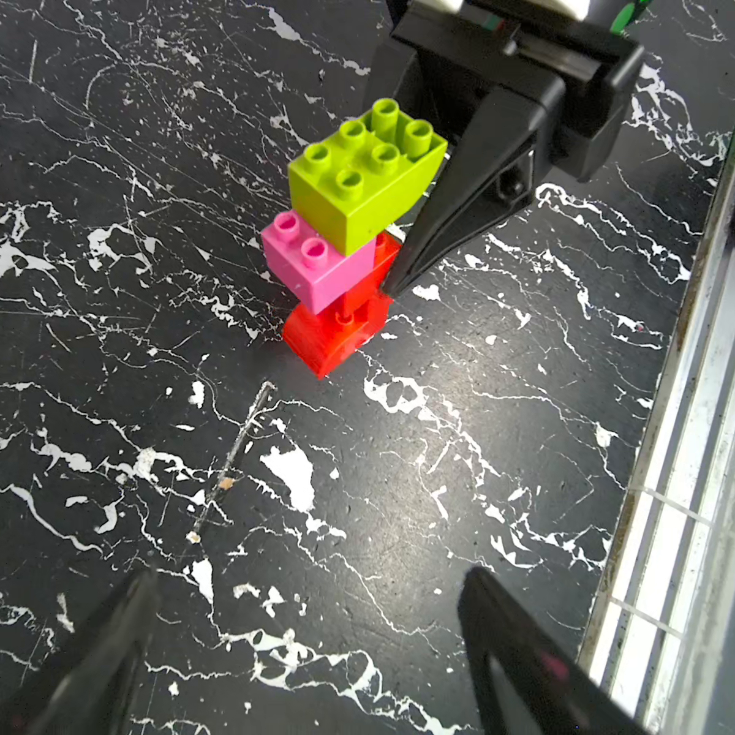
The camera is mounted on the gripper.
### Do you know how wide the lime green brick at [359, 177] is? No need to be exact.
Somewhere near 5 cm.

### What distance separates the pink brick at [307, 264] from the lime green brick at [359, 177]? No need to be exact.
The distance is about 3 cm.

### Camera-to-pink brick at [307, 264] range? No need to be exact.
It's roughly 14 cm from the lens.

